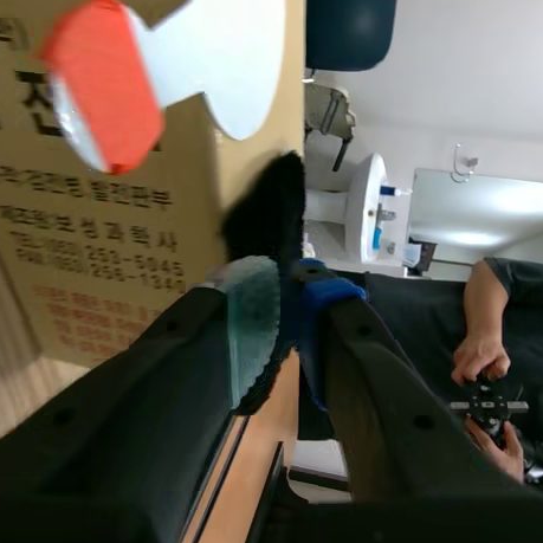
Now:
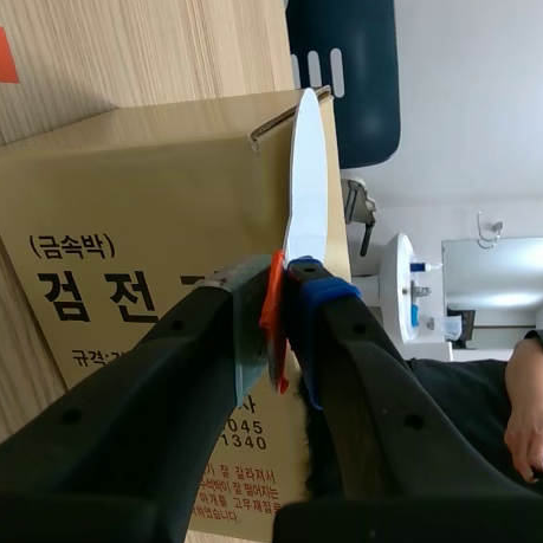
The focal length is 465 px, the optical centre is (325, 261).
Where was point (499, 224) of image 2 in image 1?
[475, 160]
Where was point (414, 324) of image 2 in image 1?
[375, 247]
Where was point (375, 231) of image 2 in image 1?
[351, 148]
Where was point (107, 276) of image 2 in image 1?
[18, 74]
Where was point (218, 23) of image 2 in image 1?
out of view
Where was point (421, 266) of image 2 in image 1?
[391, 190]
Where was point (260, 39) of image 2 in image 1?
out of view
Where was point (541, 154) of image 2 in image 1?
[530, 94]
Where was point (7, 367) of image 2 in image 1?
out of view
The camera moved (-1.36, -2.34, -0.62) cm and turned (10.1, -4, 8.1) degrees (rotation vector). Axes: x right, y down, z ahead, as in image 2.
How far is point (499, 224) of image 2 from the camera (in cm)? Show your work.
In image 1: (475, 160)
Lens distortion: small
Corrected for the turn = (475, 160) rotated by (-10.1, 4, -8.1) degrees = (497, 220)
Disparity in y = 220 - 224 = -4 px, too small to triangulate
Estimated depth ≈ 252.1 cm
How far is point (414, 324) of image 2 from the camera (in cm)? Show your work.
In image 1: (375, 247)
Lens distortion: small
Corrected for the turn = (375, 247) rotated by (-10.1, 4, -8.1) degrees = (412, 320)
Disparity in y = 320 - 324 = -4 px, too small to triangulate
Estimated depth ≈ 254.8 cm
